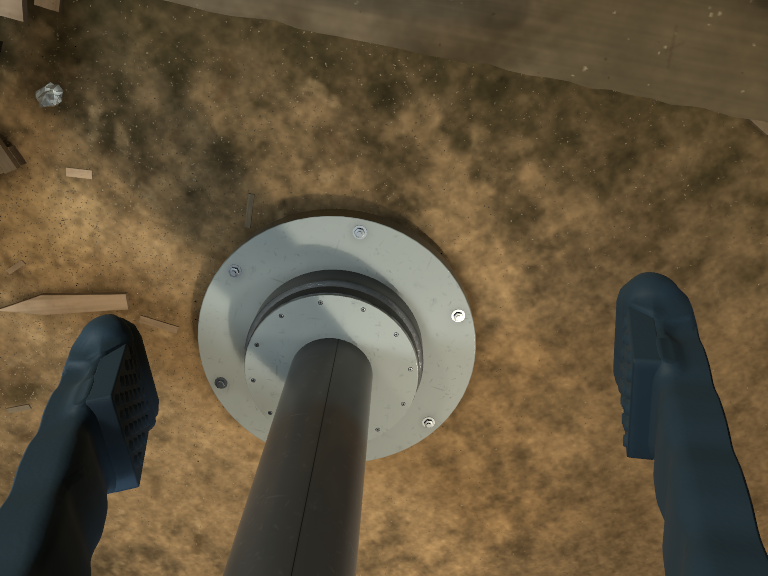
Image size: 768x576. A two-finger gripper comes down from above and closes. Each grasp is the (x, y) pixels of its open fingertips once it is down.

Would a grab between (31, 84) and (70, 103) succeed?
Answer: No

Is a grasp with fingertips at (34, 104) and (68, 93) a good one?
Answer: Yes

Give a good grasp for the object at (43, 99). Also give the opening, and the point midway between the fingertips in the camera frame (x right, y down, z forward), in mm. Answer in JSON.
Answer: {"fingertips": [[28, 97], [73, 90]], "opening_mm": 82, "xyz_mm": [-577, -336, 1111]}

